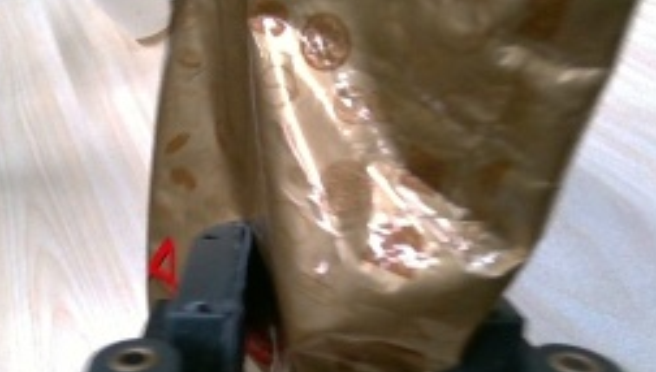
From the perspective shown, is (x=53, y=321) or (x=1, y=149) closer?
(x=53, y=321)

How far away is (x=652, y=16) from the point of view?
22.8 centimetres

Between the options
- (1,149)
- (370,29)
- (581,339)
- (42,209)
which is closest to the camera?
(370,29)

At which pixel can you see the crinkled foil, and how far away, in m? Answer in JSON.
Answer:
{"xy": [391, 110], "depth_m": 0.065}

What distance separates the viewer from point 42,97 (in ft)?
1.19

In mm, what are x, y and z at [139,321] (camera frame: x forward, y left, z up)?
(222, 77, -55)

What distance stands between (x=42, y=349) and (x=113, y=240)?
0.188 feet

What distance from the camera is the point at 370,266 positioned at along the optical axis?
6.5 centimetres

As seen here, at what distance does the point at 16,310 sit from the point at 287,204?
0.24m

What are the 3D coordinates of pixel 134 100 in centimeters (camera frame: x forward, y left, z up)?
(32.0, 11.2, 5.0)

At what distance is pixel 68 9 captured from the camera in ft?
1.42

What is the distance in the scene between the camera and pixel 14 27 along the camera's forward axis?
451 mm

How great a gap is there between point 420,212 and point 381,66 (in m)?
0.02

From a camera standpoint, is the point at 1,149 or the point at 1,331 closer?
the point at 1,331

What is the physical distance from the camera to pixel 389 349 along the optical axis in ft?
0.23

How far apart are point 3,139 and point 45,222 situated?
0.10m

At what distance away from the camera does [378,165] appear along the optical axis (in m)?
0.07

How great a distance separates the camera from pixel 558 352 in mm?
73
